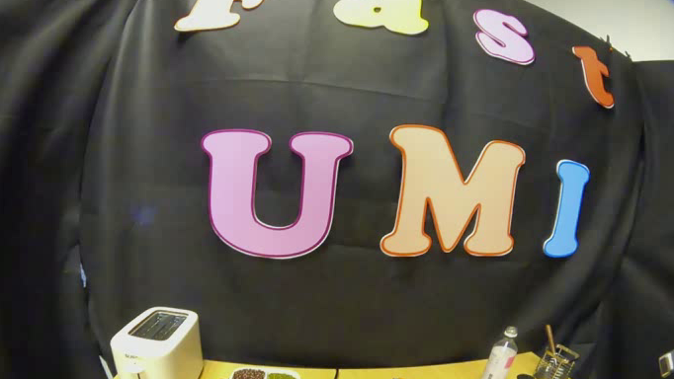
Between the surface at x=486, y=375 and the surface at x=283, y=94, the distance is eight hundred eighteen millimetres.
The distance from the camera to the surface at x=405, y=297 is six hundred fifty-one millimetres.
Of the surface at x=486, y=375 and the surface at x=563, y=129, the shallower in depth is the surface at x=486, y=375.
The photo places the surface at x=283, y=94 at a depth of six hundred thirty-two millimetres.
The surface at x=160, y=94 and the surface at x=405, y=297 sit about seven hundred sixty-three millimetres from each other.
Along the camera's viewing axis, the surface at x=530, y=229 is six hundred seventy-four millimetres out.
